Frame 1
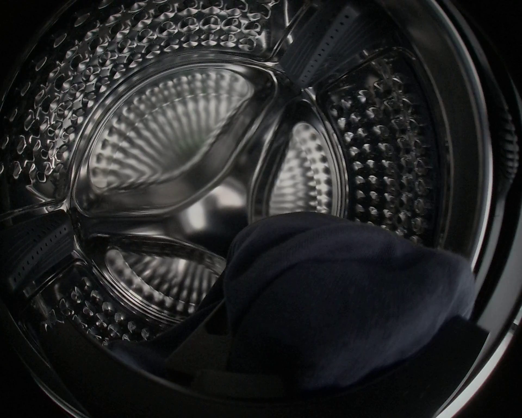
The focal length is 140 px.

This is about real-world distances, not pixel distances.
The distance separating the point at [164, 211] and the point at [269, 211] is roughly 134 mm.
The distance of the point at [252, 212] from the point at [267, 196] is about 31 mm.
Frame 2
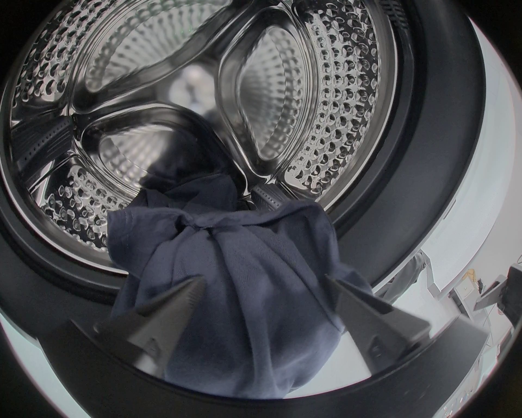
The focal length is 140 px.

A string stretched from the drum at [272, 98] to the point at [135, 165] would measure 306 mm.
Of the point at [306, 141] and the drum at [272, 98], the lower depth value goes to the drum at [272, 98].
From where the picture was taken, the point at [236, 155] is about 275 mm away.
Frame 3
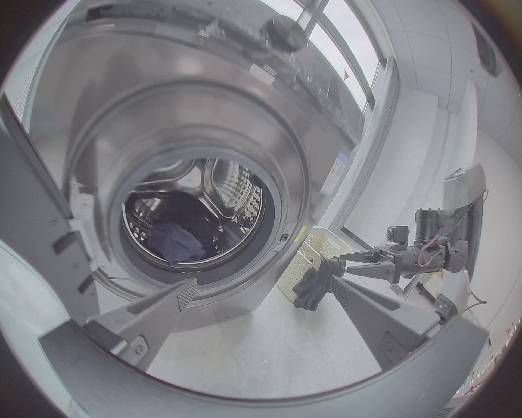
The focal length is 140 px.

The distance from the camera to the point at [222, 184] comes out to 514 mm.
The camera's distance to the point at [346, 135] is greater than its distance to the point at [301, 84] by 103 mm.
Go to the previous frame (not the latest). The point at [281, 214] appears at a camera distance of 132 mm.
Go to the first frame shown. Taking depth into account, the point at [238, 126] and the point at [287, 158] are 86 mm apart.
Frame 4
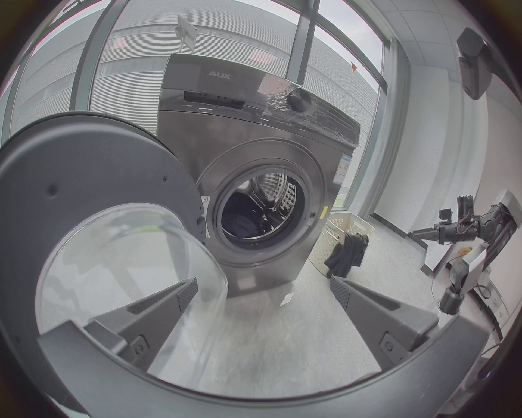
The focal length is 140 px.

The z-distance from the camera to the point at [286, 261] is 600 mm.
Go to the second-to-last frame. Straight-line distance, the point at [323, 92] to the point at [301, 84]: 50 mm.
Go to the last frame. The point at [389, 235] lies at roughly 1589 mm from the camera.
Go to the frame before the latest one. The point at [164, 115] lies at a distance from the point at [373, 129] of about 2127 mm.
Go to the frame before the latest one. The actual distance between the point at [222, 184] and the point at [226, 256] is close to 268 mm.
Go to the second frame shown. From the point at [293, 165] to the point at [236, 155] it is 135 mm.
